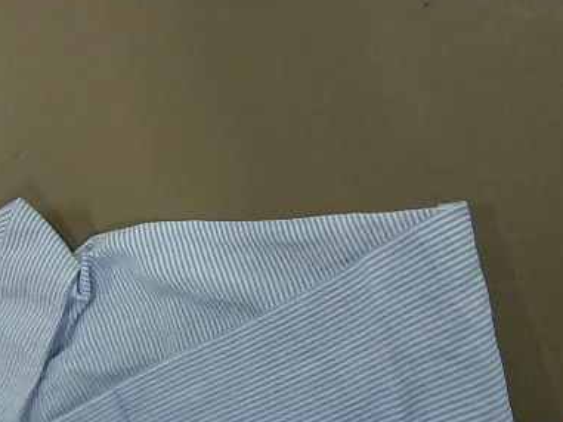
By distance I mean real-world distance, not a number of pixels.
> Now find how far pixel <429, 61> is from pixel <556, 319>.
about 0.114m
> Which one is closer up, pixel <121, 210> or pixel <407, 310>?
pixel <407, 310>
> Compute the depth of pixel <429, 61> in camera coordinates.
about 0.279m
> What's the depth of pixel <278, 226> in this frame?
about 0.296m
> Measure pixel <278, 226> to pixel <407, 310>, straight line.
about 0.065m
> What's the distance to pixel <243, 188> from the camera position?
about 0.309m
